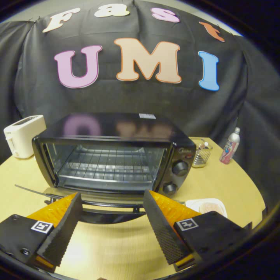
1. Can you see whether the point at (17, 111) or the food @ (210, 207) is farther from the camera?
point at (17, 111)
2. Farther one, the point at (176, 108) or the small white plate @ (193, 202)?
point at (176, 108)
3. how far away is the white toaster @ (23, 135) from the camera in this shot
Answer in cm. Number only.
34.0
